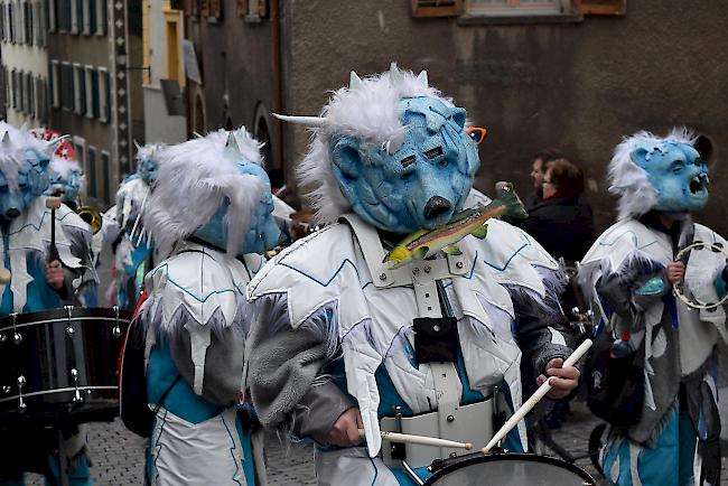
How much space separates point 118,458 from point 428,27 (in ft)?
23.9

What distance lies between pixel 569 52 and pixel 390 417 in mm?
11651

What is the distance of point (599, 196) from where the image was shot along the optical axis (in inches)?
611

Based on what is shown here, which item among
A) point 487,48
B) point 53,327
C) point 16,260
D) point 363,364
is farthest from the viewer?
point 487,48

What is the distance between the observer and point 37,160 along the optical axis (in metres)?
8.34

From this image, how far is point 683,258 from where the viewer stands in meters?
7.57

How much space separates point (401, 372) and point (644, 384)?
3422 millimetres

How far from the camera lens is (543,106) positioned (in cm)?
1596

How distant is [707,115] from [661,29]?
0.93 metres

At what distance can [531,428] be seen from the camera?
16.5 ft

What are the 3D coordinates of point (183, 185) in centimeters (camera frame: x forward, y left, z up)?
(627, 71, 23)

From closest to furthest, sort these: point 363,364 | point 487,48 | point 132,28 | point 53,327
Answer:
point 363,364 < point 53,327 < point 487,48 < point 132,28

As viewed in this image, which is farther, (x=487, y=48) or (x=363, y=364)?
(x=487, y=48)

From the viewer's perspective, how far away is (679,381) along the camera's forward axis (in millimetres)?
7582

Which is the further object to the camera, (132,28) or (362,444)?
(132,28)

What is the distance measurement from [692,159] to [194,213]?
8.85 feet

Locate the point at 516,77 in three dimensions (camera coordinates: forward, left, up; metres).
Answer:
(16.05, -1.54, 1.66)

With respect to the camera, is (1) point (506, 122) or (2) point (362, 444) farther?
(1) point (506, 122)

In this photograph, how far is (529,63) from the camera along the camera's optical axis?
52.2 ft

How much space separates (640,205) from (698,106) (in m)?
7.76

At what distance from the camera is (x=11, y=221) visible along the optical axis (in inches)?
326

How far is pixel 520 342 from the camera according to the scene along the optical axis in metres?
4.73

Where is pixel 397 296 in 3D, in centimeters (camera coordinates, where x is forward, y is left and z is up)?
(451, -9, -15)
